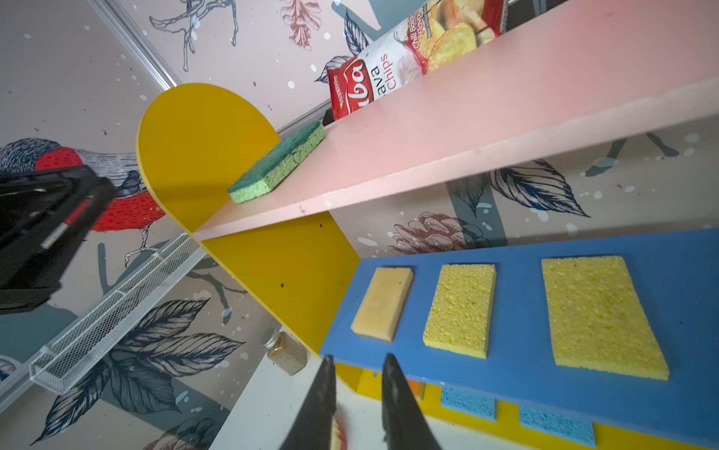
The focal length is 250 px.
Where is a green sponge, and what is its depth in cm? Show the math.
Position in the image: (278, 163)
Edge pixels: (235, 202), (321, 123)
Apparent size = sqrt((321 - 235)**2 + (202 - 123)**2) = 117 px
Actual size ~ 12.9 cm
Distance from the camera = focal length * actual size / apparent size = 250 * 12.9 / 117 = 27.6 cm
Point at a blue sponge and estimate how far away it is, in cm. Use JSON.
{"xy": [558, 425], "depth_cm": 31.0}
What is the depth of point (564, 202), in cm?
47.1
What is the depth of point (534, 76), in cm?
13.7
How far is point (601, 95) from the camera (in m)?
0.095
